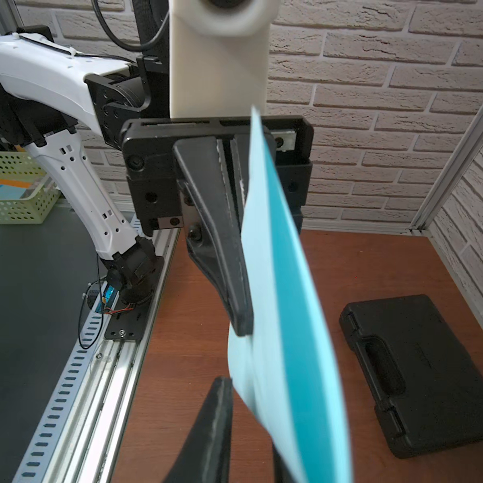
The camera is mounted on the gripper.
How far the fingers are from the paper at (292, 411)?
3.5 cm
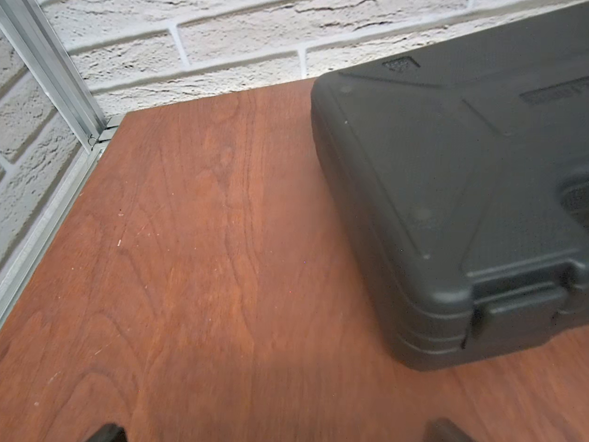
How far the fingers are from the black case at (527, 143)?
15.8 cm
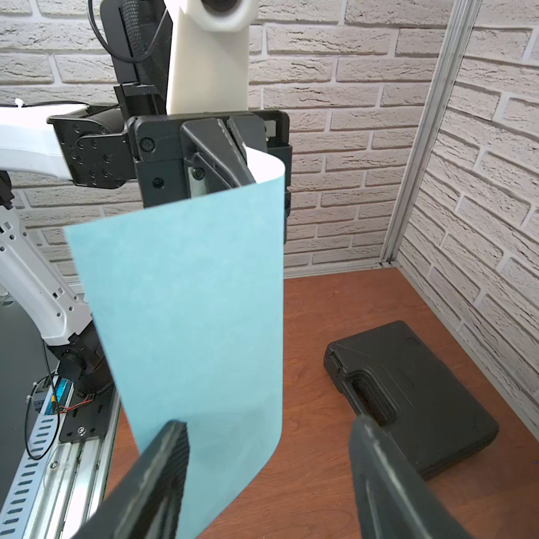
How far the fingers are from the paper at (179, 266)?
5.8 cm
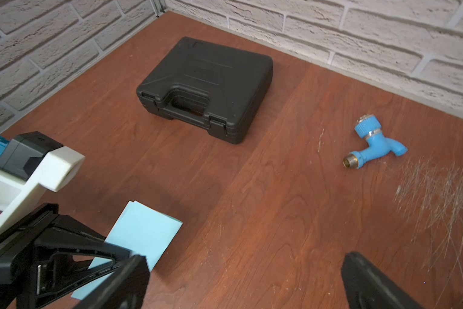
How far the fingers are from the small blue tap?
35.0 cm
